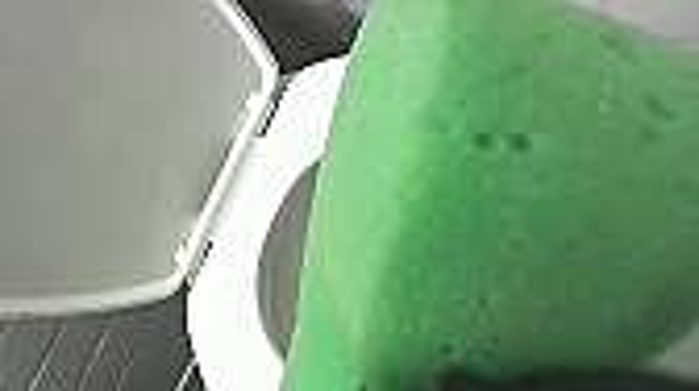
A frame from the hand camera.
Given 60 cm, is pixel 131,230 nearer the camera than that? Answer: yes
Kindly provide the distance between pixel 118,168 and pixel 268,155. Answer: Estimated: 14.8 cm.
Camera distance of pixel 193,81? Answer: Looks like 37.1 cm.
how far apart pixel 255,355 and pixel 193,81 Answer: That's roughly 28.0 cm.
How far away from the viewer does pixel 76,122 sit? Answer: 33.4 cm or so.
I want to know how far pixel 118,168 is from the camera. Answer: The depth is 36.1 cm.
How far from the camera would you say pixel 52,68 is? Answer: Its depth is about 32.1 cm.
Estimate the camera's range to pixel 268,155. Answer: It's roughly 39.1 cm from the lens.
